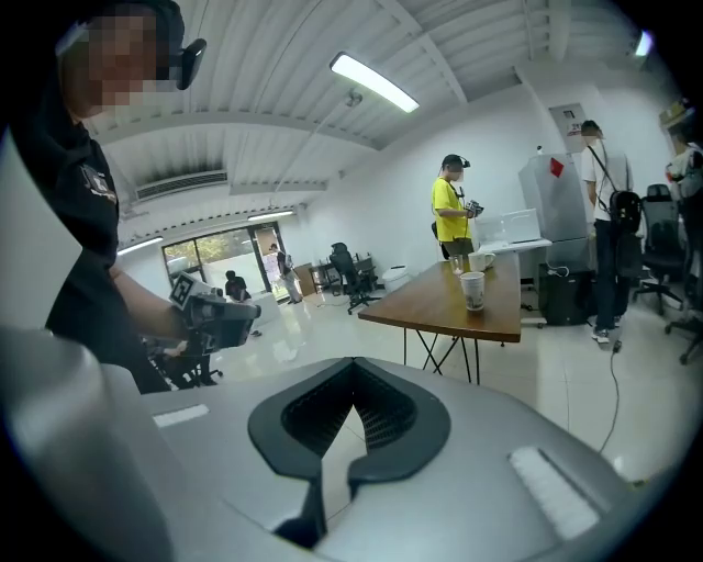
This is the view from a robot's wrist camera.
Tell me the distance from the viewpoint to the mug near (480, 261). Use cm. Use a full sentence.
In camera coordinates, the mug near (480, 261) has a depth of 77 cm.
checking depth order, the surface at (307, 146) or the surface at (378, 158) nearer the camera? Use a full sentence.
Of the surface at (307, 146) and the surface at (378, 158), the shallower in depth is the surface at (307, 146).
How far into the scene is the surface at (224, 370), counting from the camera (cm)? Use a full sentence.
The surface at (224, 370) lies at roughly 166 cm from the camera.
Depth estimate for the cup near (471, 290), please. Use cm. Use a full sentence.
In this image, the depth of the cup near (471, 290) is roughly 45 cm.
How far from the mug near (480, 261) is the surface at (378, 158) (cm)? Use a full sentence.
The distance of the surface at (378, 158) from the mug near (480, 261) is about 296 cm.
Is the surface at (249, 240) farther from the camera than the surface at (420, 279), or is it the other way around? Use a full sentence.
Between the surface at (249, 240) and the surface at (420, 279), the greater distance from the camera belongs to the surface at (249, 240).
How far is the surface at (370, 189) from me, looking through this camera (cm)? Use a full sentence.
Judging by eye, the surface at (370, 189) is 312 cm from the camera.
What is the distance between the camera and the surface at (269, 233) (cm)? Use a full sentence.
The image puts the surface at (269, 233) at a depth of 474 cm.
